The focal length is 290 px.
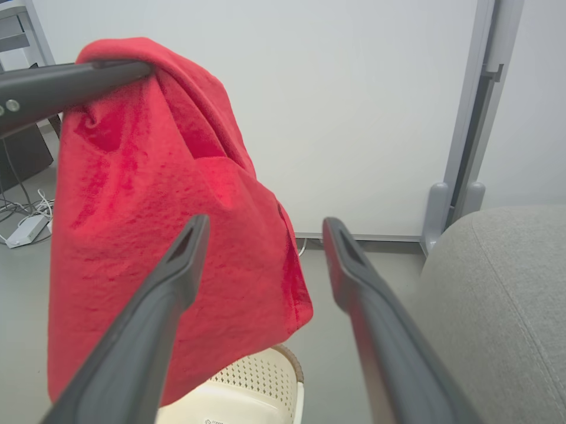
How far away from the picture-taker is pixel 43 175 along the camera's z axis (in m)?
1.675

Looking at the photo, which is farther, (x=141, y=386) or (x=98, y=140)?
(x=98, y=140)

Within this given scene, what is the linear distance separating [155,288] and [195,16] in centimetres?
69.1

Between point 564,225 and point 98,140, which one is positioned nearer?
point 98,140

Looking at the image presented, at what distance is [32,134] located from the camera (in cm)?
167.0

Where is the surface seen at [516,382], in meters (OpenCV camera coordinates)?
(0.201, 0.147, 0.246)

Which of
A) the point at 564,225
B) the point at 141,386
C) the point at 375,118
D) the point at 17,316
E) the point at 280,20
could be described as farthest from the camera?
the point at 17,316

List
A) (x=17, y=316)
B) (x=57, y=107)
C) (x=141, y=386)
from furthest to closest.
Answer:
(x=17, y=316)
(x=57, y=107)
(x=141, y=386)

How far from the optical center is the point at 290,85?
0.634m

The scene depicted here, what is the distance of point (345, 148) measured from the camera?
2.273 ft

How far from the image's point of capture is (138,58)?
137 mm

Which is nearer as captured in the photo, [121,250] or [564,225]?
[121,250]

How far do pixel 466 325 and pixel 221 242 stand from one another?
31.6cm

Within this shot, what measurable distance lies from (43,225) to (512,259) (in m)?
1.475

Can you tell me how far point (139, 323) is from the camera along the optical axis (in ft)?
0.209

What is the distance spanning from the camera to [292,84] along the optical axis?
63.4 cm

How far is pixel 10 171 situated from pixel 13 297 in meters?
1.100

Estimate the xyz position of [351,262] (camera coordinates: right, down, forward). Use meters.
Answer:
(0.020, 0.015, 0.085)

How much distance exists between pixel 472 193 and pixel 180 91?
29.54 inches

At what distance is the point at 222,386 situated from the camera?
54.1cm

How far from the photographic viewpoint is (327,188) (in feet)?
2.482

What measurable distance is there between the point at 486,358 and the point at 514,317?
0.160 feet

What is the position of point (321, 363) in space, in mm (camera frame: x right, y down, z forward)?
(78, 312, 594)
